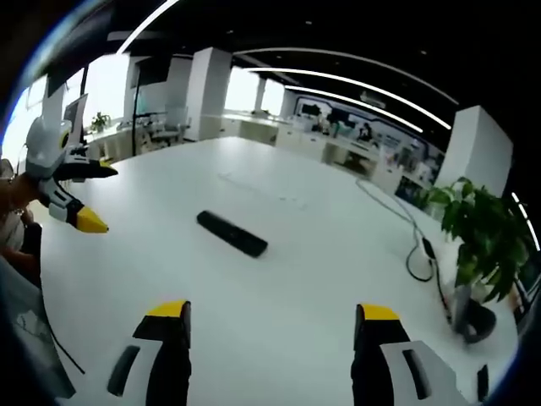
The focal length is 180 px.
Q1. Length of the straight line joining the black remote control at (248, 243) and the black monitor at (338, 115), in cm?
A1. approximately 521.8 centimetres

